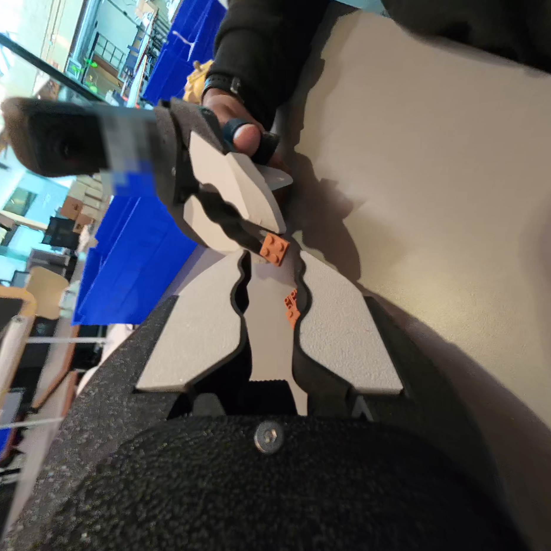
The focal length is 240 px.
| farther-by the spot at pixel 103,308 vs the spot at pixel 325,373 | 31.1 cm |
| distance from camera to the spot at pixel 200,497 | 4.1 cm |
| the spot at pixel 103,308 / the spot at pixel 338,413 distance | 43.1 cm |
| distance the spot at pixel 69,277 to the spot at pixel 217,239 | 320.6 cm |
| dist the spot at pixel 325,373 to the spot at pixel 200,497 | 3.8 cm |
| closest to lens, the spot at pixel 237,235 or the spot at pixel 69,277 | the spot at pixel 237,235 |
